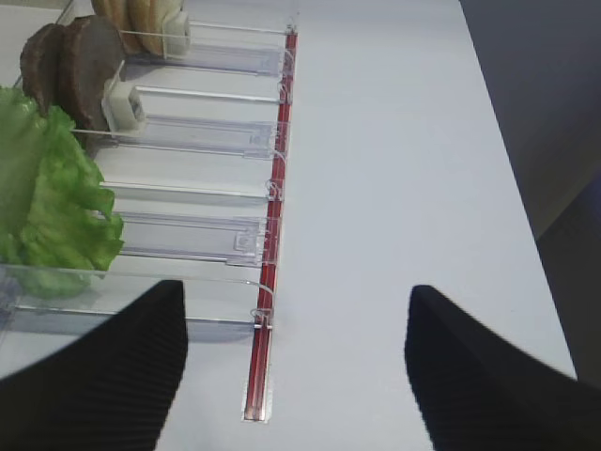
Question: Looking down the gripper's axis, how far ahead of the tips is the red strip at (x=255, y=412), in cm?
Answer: Looks like 9.9 centimeters.

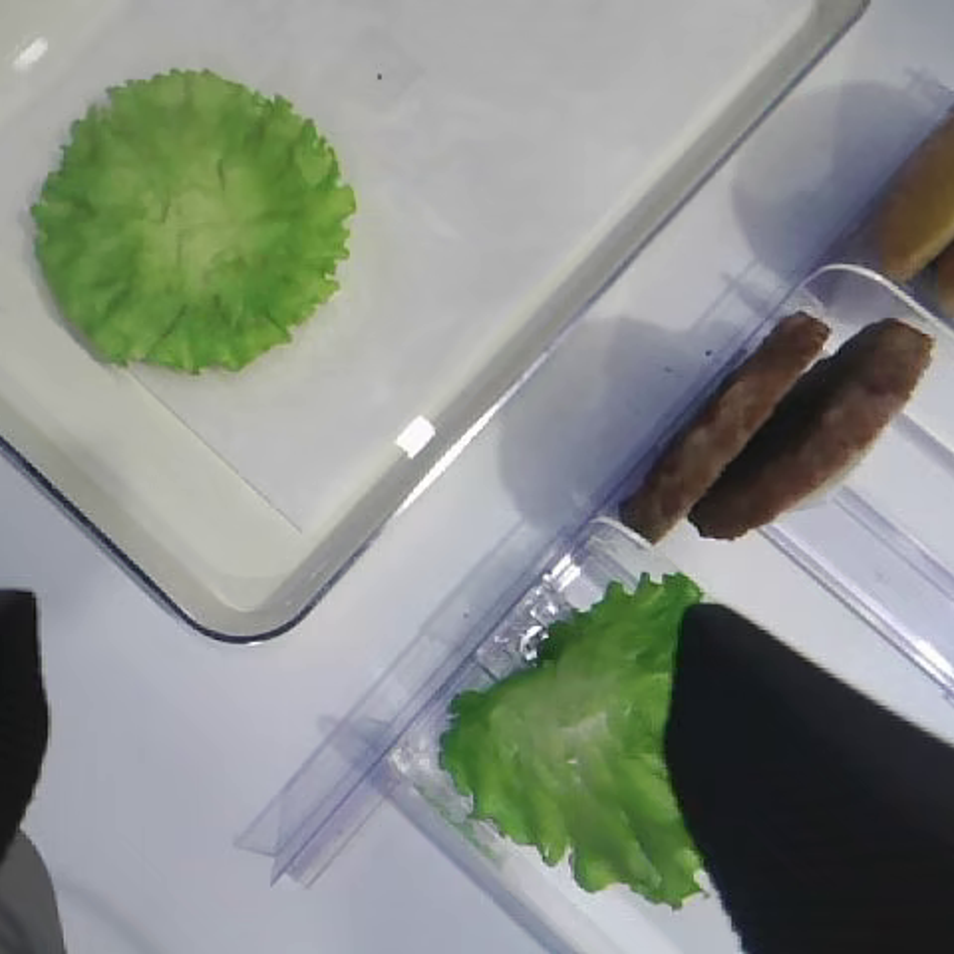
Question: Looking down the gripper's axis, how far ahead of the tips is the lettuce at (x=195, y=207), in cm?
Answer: Looks like 26.6 centimeters.

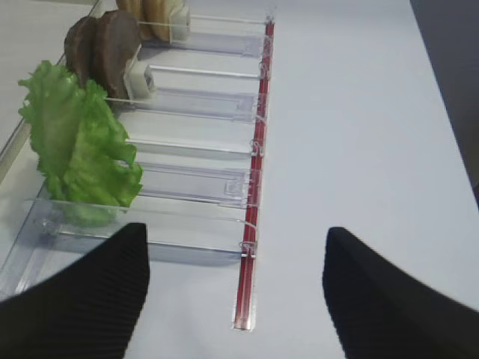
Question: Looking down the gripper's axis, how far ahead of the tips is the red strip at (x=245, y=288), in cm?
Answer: Looks like 12.3 centimeters.

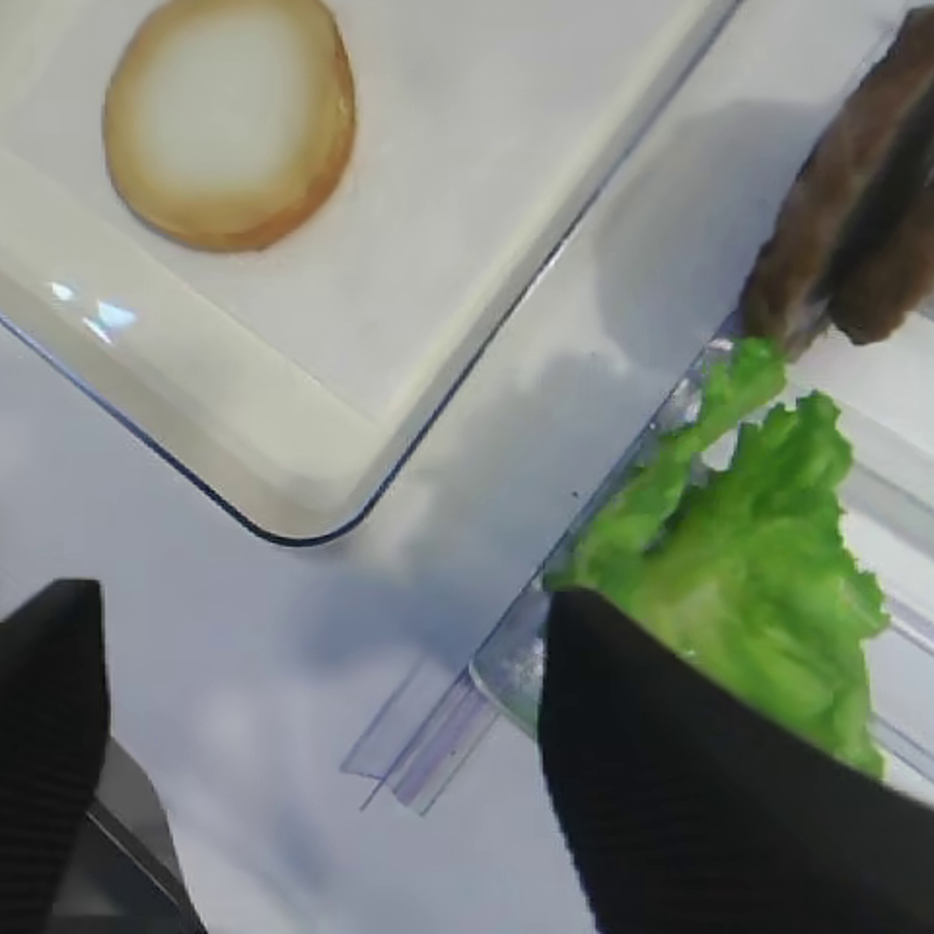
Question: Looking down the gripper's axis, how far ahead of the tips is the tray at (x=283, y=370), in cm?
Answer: Looks like 20.8 centimeters.

